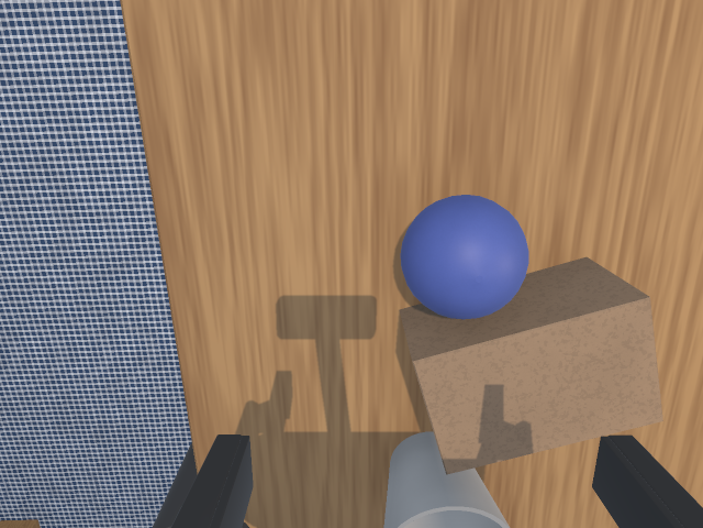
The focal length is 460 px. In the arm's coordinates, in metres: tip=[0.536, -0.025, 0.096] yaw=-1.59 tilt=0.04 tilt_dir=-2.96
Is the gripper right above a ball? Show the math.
Ball: pixel (465, 256)
Spot straight below the gripper: (382, 268)
Gap right in the image ≈ 0.036 m
Gap up in the image ≈ 0.030 m
Image right, in the arm's axes = (cos(yaw), sin(yaw)) = (cos(-1.59), sin(-1.59)) = (-0.019, -1.000)
Image up, in the arm's axes = (-sin(yaw), cos(yaw)) = (1.000, -0.019)
Move = gap right × image right + gap up × image up = 0.036 × (-0.019, -1.000) + 0.030 × (1.000, -0.019) = (0.029, -0.037) m
New position = tip + move = (0.536, -0.025) + (0.029, -0.037) = (0.565, -0.062) m
Distance to move = √(0.029² + (-0.037)²) = 0.047 m
Lined up (within 0.02 m)? 0.047 ≥ 0.02, so no
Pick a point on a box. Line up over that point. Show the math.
Box: pixel (537, 366)
Spot straight below the gripper: (382, 268)
Gap right in the image ≈ 0.081 m
Gap up in the image ≈ -0.032 m
Image right, in the arm's axes = (cos(yaw), sin(yaw)) = (cos(-1.59), sin(-1.59)) = (-0.019, -1.000)
Image up, in the arm's axes = (-sin(yaw), cos(yaw)) = (1.000, -0.019)
Move = gap right × image right + gap up × image up = 0.081 × (-0.019, -1.000) + (-0.032) × (1.000, -0.019) = (-0.034, -0.080) m
New position = tip + move = (0.536, -0.025) + (-0.034, -0.080) = (0.502, -0.105) m
Distance to move = √((-0.034)² + (-0.080)²) = 0.087 m
Lined up already (within 0.02 m)? 0.087 ≥ 0.02, so no
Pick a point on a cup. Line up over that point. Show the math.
Cup: pixel (435, 491)
Spot straight below the gripper: (382, 268)
Gap right in the image ≈ 0.030 m
Gap up in the image ≈ -0.120 m
Image right, in the arm's axes = (cos(yaw), sin(yaw)) = (cos(-1.59), sin(-1.59)) = (-0.019, -1.000)
Image up, in the arm's axes = (-sin(yaw), cos(yaw)) = (1.000, -0.019)
Move = gap right × image right + gap up × image up = 0.030 × (-0.019, -1.000) + (-0.120) × (1.000, -0.019) = (-0.121, -0.028) m
New position = tip + move = (0.536, -0.025) + (-0.121, -0.028) = (0.415, -0.053) m
Distance to move = √((-0.121)² + (-0.028)²) = 0.124 m
Lined up already (within 0.02 m)? 0.124 ≥ 0.02, so no
